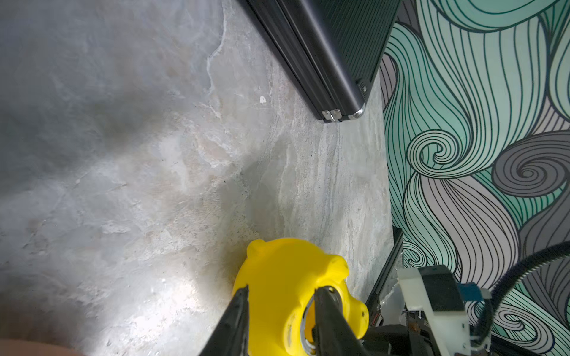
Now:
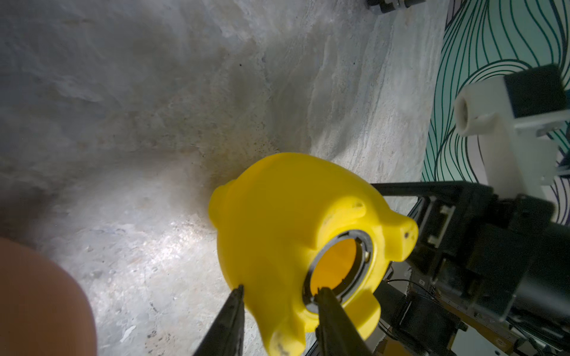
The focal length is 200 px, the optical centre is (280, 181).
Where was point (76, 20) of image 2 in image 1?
[120, 186]
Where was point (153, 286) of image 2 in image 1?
out of view
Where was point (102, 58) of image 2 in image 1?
[132, 203]
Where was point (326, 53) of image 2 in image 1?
[288, 155]
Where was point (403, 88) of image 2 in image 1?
[356, 160]
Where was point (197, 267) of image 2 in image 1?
[192, 346]
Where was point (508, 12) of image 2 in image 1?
[424, 99]
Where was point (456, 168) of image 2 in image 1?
[420, 212]
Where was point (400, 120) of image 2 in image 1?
[360, 183]
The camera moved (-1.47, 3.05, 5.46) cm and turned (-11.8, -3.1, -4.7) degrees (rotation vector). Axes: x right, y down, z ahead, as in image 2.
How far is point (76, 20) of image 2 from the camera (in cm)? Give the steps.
Match in image 1: (120, 186)
Lens distortion: small, but non-square pixels can throw off triangulation
Depth by eye ≈ 8.6 cm
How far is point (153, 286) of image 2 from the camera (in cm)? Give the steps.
Match in image 1: out of view, so can't triangulate
Depth by eye ≈ 14.0 cm
